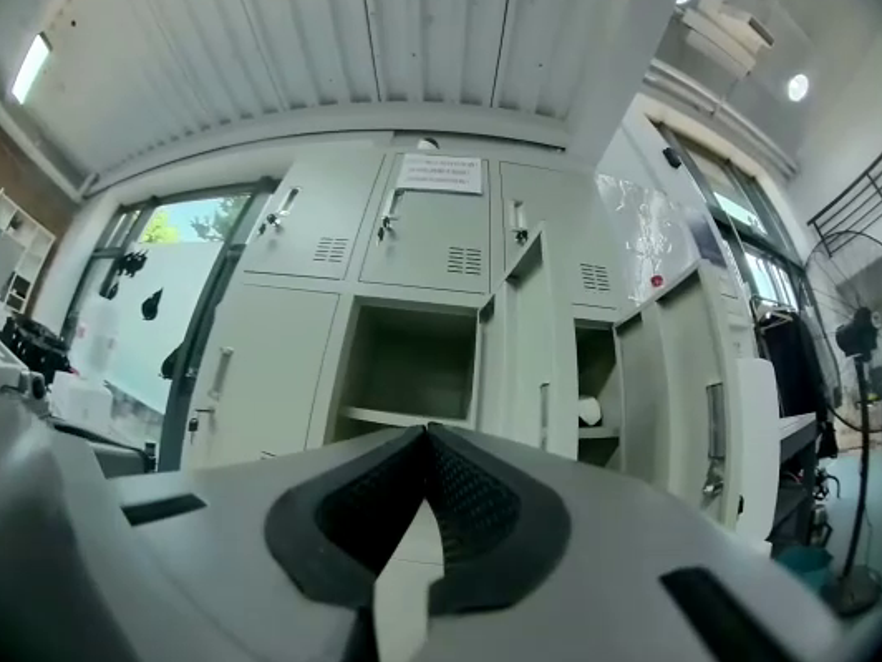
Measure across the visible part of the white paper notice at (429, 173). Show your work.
True size ≈ 21.2 cm
Edge pixels: (400, 171), (482, 177)
Size in the image = √((482 − 400)² + (177 − 171)²) = 82 px
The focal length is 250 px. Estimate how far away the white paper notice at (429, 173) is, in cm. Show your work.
Distance from the camera = focal length × true size / size in the image = 250 × 21.2 / 82 = 64.6 cm
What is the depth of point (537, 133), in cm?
132.6
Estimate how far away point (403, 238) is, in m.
0.528
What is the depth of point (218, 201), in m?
1.699
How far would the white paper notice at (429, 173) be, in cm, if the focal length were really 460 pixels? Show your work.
Distance from the camera = focal length × true size / size in the image = 460 × 21.2 / 82 = 118.9 cm
